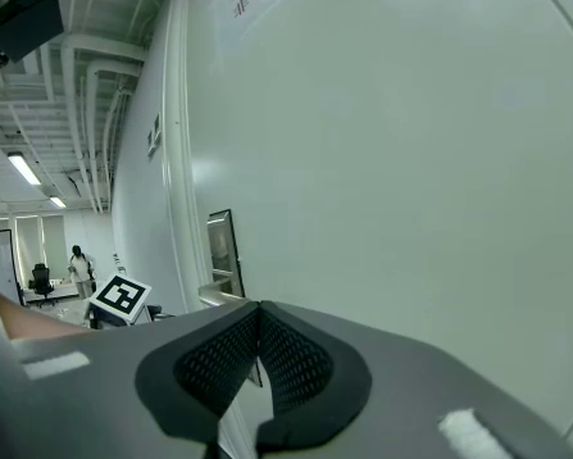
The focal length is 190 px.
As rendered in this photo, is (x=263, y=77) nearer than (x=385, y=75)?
No

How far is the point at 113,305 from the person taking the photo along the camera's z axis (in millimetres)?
180

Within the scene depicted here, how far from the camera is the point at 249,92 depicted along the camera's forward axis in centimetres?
23.1

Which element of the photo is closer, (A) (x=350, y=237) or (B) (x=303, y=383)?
(B) (x=303, y=383)

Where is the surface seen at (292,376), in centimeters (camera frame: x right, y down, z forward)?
(0.4, 6.6, 7.8)

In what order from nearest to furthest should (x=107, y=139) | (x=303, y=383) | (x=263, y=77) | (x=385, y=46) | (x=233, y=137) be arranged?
(x=303, y=383), (x=385, y=46), (x=263, y=77), (x=233, y=137), (x=107, y=139)

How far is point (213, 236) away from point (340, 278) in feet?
0.755

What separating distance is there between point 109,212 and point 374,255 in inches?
191.12

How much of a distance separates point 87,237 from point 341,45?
16.049 ft

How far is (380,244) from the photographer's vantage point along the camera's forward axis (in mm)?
161

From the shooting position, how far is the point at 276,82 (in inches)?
7.86

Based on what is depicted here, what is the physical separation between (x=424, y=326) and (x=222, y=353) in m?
0.161

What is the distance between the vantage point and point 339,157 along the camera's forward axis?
0.172 m

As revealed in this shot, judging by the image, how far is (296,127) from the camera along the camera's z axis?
19.5cm

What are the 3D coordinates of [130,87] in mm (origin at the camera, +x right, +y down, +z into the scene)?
(-1033, -945, 838)

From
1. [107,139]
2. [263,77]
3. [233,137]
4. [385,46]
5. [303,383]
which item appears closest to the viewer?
[303,383]

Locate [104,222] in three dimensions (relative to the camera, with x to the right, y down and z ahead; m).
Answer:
(-3.825, -0.055, 3.053)

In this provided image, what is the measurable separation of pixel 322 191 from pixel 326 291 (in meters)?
0.105

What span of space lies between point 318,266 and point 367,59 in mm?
206

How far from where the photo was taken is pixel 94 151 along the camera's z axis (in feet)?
4.382

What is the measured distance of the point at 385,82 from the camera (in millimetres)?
129

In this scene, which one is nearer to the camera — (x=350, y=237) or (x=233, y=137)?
(x=350, y=237)

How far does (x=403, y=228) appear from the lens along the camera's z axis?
0.147 metres
